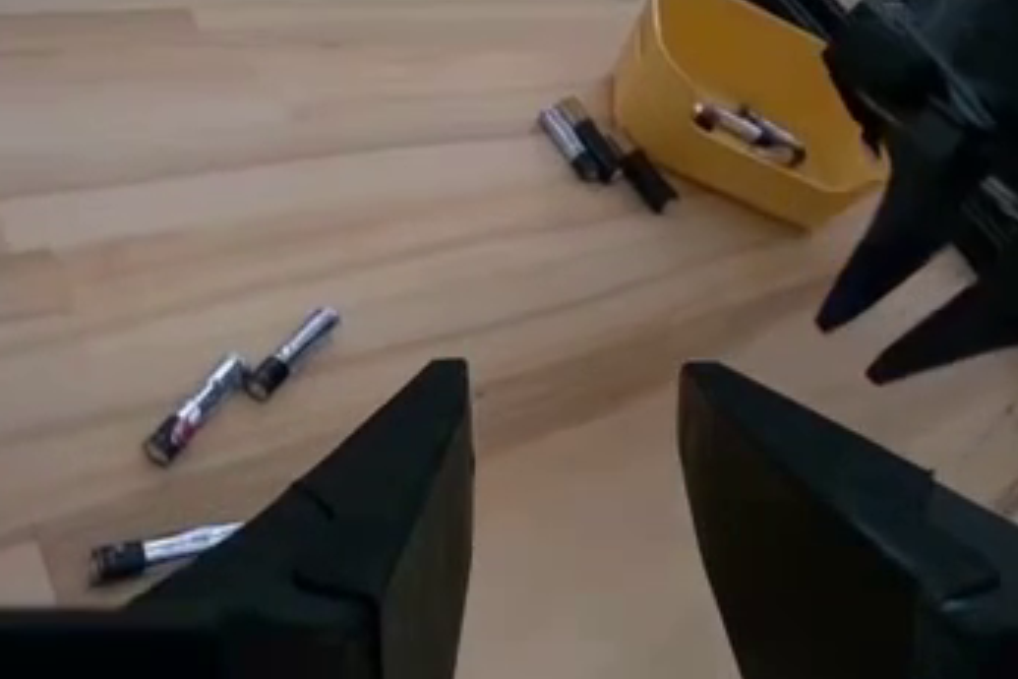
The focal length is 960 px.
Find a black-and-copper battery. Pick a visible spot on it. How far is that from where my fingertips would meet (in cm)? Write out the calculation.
Where the fingertips would meet: pixel (575, 403), depth ≈ 11.0 cm
Black-and-copper battery: pixel (169, 438), depth ≈ 28.9 cm
Ahead = object depth − fingertip depth = 28.9 − 11.0 = 17.9 cm
Right of the fingertips ≈ -10.6 cm
Down from the fingertips ≈ 4.2 cm
Distance = √(ahead² + right² + down²) = √(17.9² + (-10.6)² + 4.2²) = 21.2 cm
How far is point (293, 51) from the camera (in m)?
0.436
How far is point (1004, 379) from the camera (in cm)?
51.8
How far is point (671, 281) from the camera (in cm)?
44.9
